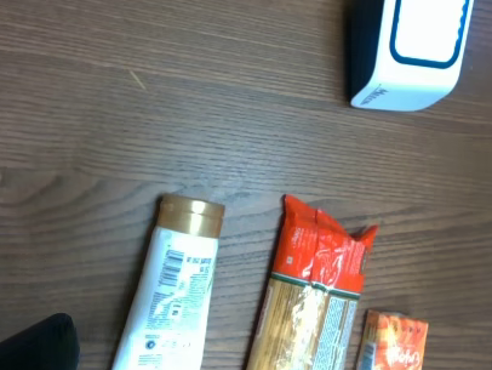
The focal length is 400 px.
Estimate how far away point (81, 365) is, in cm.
29.6
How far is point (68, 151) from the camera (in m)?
0.301
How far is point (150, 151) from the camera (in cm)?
32.1
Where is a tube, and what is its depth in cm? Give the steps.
Location: (155, 366)
Edges: (133, 302), (206, 321)
Apparent size = √((206 − 133)² + (321 − 302)²) = 75 px
True size ≈ 5.5 cm
Depth = focal length × true size / apparent size = 400 × 5.5 / 75 = 29.3 cm
